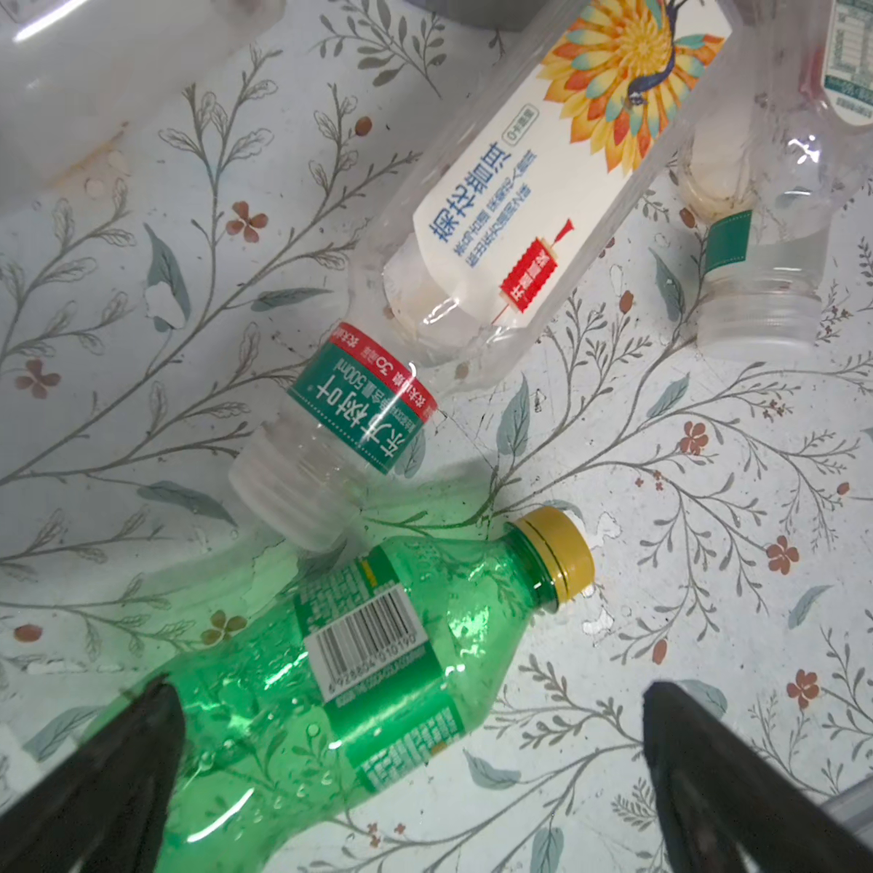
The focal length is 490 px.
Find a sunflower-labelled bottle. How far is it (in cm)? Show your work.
Location: (511, 204)
Endpoints: (398, 193), (556, 310)
Apparent size = √((556 - 398)² + (310 - 193)²) = 197 px
Real size ≈ 5.6 cm
Depth = focal length · real size / apparent size = 490 · 5.6 / 197 = 13.9 cm
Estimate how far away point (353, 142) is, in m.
0.189
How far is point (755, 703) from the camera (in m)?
0.233
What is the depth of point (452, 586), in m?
0.147
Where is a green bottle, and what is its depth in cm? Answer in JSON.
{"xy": [327, 701], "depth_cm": 12.8}
